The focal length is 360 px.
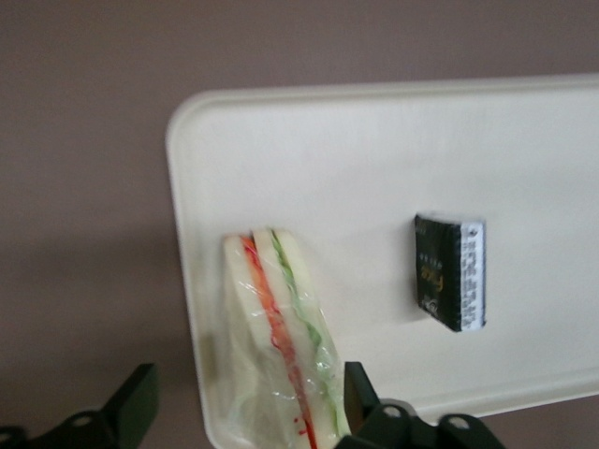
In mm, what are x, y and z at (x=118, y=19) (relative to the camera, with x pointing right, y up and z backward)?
(-117, 134, -230)

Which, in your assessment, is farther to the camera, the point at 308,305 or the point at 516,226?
the point at 516,226

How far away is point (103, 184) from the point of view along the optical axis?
0.790 feet

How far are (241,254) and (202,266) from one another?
0.033 m

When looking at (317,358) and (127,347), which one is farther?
(127,347)

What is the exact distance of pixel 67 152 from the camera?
235 millimetres

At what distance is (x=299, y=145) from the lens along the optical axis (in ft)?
0.838

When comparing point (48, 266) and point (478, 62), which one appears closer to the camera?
point (48, 266)

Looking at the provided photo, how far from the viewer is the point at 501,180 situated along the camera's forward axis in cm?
28.3

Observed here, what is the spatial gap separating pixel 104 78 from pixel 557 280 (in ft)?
1.236

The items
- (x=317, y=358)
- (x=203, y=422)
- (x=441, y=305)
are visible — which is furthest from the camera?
(x=203, y=422)

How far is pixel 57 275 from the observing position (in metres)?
0.244

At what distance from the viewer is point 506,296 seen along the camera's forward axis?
0.298 metres

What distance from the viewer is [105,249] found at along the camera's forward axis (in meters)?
0.246

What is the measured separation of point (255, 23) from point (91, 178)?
151mm

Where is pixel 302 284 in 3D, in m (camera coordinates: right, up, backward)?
(0.000, -0.036, -0.234)

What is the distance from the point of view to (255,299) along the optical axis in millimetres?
221

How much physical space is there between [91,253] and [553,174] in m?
0.354

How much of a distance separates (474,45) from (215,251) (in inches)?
9.51

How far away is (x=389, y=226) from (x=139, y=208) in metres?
0.179

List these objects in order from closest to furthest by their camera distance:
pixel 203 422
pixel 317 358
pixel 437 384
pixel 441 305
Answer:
pixel 317 358 < pixel 441 305 < pixel 203 422 < pixel 437 384

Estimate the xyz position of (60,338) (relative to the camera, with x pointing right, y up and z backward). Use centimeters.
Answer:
(-16.7, -7.5, -25.0)

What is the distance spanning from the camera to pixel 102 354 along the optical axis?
0.255 metres
